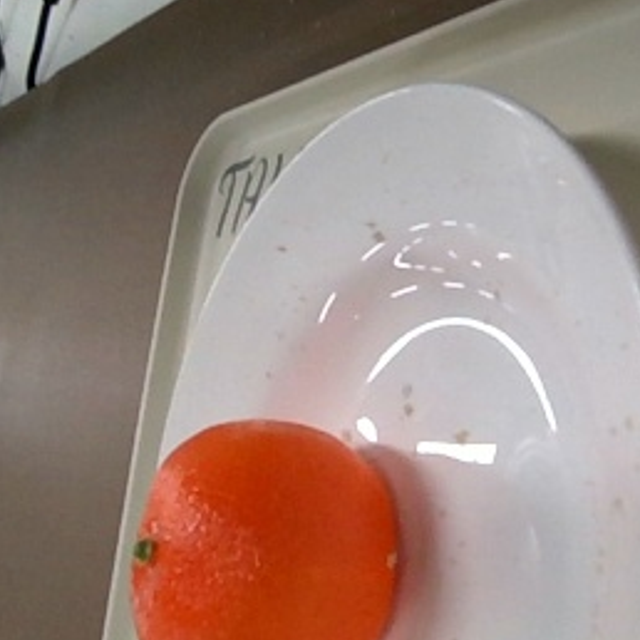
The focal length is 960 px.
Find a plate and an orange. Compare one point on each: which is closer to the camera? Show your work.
Plate: at (432, 298), depth ≈ 24.9 cm
Orange: at (266, 542), depth ≈ 21.9 cm
Depths: 21.9 < 24.9
Closer: orange
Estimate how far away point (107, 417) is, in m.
0.45
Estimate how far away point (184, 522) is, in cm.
22.5
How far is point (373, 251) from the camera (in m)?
0.26
